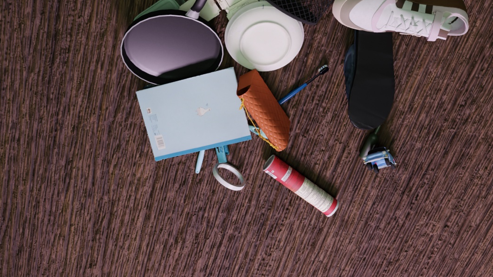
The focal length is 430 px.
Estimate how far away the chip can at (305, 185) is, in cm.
111.3
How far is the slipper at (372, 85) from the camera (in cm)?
98.5
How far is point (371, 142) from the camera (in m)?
1.056
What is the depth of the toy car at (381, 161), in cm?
102.9
